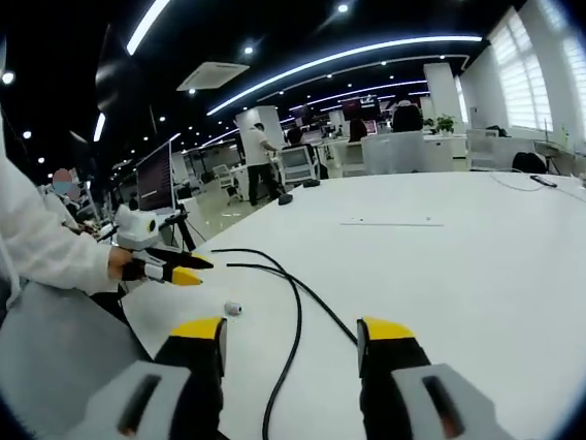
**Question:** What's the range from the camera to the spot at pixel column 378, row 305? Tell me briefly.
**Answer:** The distance from the camera to the spot at pixel column 378, row 305 is 305 mm.

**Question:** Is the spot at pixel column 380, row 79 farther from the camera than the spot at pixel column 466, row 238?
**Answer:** yes

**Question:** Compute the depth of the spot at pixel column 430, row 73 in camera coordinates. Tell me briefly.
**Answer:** In camera coordinates, the spot at pixel column 430, row 73 has a depth of 3551 mm.

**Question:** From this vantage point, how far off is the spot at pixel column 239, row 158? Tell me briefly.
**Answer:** The spot at pixel column 239, row 158 has a depth from the camera of 6117 mm.

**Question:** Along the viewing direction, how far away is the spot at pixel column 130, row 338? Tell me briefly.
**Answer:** Looking through the camera, the spot at pixel column 130, row 338 is about 323 mm away.

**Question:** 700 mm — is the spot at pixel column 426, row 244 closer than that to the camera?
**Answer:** yes

